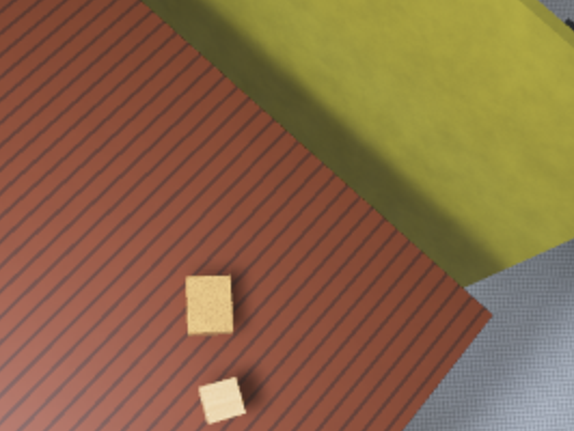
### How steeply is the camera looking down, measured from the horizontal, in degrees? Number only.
70

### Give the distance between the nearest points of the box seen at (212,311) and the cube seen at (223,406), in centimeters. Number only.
7.4

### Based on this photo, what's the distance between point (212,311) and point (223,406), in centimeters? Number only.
15.2

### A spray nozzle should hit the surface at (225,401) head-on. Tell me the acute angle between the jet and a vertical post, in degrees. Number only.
0

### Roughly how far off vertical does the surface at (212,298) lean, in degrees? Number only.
90

